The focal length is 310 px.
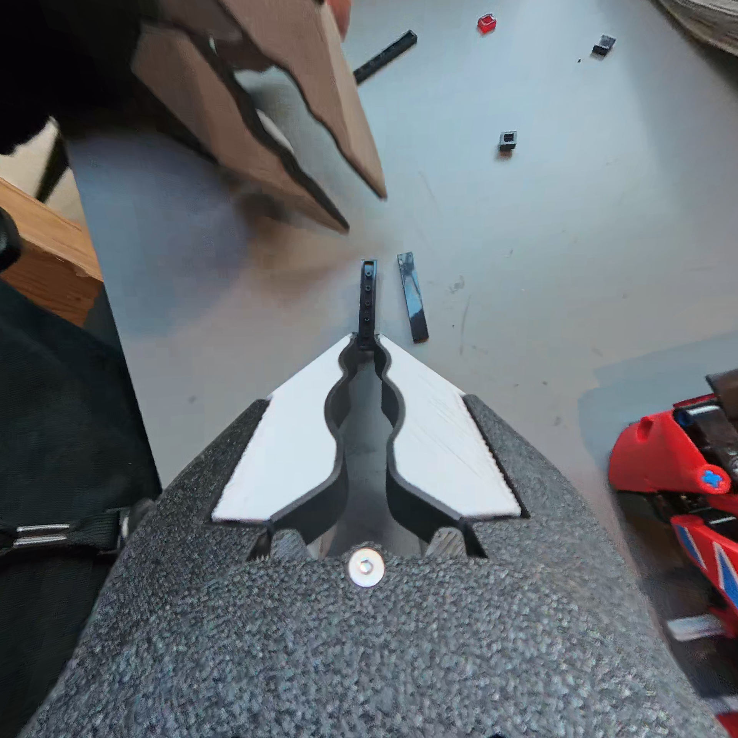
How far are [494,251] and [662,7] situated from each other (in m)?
0.17

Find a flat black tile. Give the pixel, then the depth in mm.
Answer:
(413,299), 159 mm

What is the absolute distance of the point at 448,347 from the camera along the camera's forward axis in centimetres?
15.3

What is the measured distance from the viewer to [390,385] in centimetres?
10.1

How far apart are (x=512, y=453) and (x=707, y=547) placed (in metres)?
0.07

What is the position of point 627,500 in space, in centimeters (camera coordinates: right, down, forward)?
(9.9, 5.0, 11.8)

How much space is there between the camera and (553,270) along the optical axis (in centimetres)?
15.2

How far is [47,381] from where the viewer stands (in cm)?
15.9

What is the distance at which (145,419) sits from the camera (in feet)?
0.56

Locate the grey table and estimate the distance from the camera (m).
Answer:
(559, 280), 0.150 m

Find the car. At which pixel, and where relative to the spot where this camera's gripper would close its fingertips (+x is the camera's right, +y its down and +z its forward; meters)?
(680, 479), offset (0.092, 0.046, -0.062)

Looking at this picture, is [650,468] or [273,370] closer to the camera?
[650,468]

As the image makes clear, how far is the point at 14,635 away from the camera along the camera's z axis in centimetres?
11.7

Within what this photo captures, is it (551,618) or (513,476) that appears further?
(513,476)

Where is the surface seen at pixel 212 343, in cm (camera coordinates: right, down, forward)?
(-8.8, -1.4, 17.5)

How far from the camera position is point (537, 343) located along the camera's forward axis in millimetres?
146

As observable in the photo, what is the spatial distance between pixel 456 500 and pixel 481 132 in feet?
0.66

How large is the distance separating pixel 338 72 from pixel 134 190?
17.4 centimetres

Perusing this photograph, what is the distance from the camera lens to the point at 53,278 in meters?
0.66

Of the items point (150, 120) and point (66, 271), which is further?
point (66, 271)
